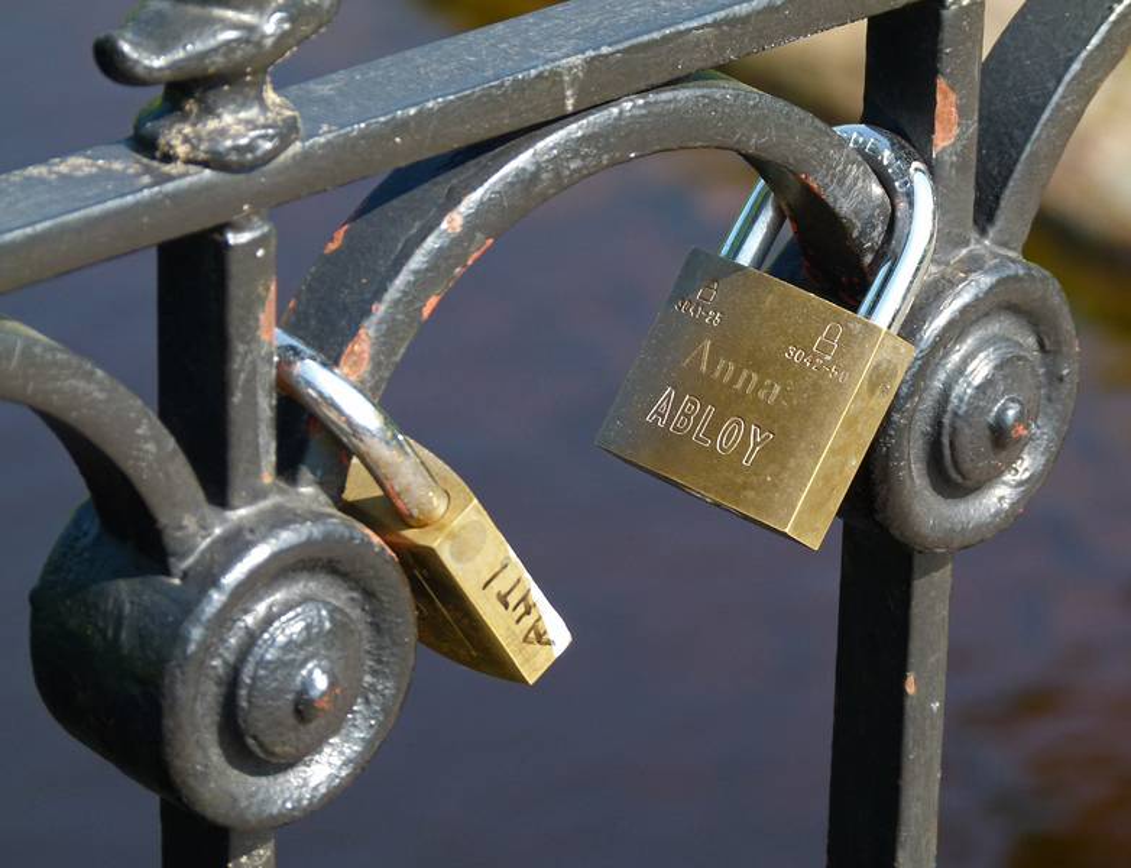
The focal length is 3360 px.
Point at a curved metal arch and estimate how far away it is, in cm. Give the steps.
Position in the image: (540, 168)
Edges: (288, 311), (835, 133)
Apparent span = sqrt((835 - 288)^2 + (311 - 133)^2) = 575 px
Physical span: about 10.3 cm
Distance from the camera = focal length * physical span / apparent span = 3360 * 10.3 / 575 = 60.2 cm
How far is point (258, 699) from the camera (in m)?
0.58
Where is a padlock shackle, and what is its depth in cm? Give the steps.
Position in the image: (903, 232)
Edges: (726, 237), (935, 217)
Apparent span = sqrt((935 - 726)^2 + (237 - 217)^2) = 210 px
Physical span: about 4.2 cm
Distance from the camera = focal length * physical span / apparent span = 3360 * 4.2 / 210 = 67.2 cm
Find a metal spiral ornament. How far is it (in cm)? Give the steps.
Position in the image: (976, 402)
Edges: (927, 550), (1023, 261)
Apparent span = sqrt((1023 - 927)^2 + (550 - 261)^2) = 305 px
Physical span: about 6.3 cm
Distance from the camera = focal length * physical span / apparent span = 3360 * 6.3 / 305 = 69.4 cm
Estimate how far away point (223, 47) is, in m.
0.54
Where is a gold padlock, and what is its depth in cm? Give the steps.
Position in the image: (774, 366)
Edges: (687, 488), (922, 164)
Apparent span = sqrt((922 - 687)^2 + (488 - 164)^2) = 400 px
Physical span: about 8.0 cm
Distance from the camera = focal length * physical span / apparent span = 3360 * 8.0 / 400 = 67.2 cm
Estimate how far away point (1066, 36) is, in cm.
70.0
